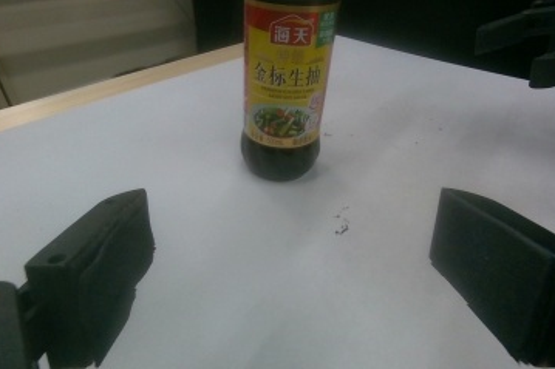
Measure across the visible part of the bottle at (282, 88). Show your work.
Actual size ~ 5.6 cm
Edge pixels: (244, 88), (324, 90)
Apparent size = sqrt((324 - 244)**2 + (90 - 88)**2) = 80 px
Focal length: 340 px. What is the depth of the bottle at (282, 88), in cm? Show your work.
Depth = focal length * actual size / apparent size = 340 * 5.6 / 80 = 23.8 cm
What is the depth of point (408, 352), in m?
0.170
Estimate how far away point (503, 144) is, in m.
0.335
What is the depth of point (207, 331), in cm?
17.6
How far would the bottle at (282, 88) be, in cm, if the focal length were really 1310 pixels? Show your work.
Depth = focal length * actual size / apparent size = 1310 * 5.6 / 80 = 91.7 cm
